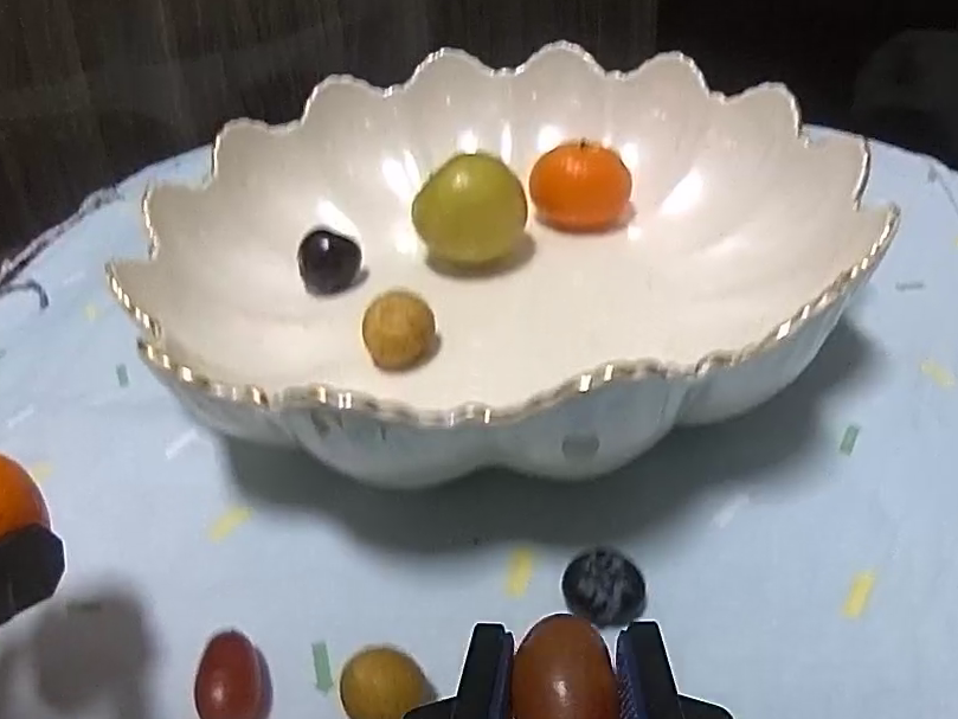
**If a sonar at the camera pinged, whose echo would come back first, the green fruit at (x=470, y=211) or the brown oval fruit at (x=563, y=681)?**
the brown oval fruit

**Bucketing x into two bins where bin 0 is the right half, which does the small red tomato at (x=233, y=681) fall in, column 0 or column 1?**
column 1

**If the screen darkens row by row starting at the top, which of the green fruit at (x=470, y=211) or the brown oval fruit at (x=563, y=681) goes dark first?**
the green fruit

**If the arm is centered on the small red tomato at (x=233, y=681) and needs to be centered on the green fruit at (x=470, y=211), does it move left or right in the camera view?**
right

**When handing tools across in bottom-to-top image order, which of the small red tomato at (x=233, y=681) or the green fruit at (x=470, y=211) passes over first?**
the small red tomato

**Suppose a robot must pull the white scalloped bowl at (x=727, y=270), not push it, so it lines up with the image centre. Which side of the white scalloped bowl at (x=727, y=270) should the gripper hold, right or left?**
left

